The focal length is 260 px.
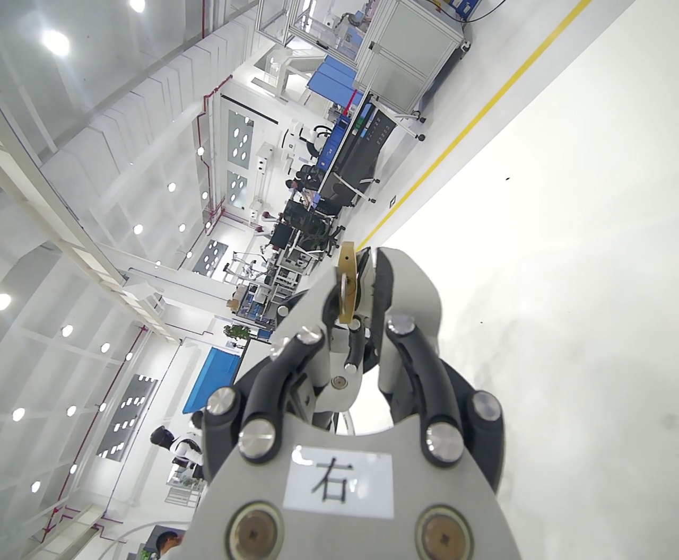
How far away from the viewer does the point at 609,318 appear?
0.579ft

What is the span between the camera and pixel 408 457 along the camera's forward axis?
0.216 ft

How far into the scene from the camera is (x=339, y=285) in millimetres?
132

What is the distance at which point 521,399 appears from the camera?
217 millimetres

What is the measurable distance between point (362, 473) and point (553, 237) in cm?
29.5

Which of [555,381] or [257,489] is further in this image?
[555,381]

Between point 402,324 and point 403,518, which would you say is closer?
point 403,518

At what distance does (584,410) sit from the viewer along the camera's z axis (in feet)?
0.551

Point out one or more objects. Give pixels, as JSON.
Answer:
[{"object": "key", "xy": [347, 297]}]

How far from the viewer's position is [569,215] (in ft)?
0.786

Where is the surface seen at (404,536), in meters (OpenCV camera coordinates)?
(0.016, 0.062, 0.052)

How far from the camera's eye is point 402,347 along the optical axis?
9.3 cm

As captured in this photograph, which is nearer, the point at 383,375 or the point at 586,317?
the point at 383,375

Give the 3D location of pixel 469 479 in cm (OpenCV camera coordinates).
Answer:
(3.5, 5.6, 6.1)

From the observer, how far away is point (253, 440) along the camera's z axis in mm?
70

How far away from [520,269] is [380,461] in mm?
284

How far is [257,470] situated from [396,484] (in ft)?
0.121

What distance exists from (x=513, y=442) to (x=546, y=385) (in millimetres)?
59
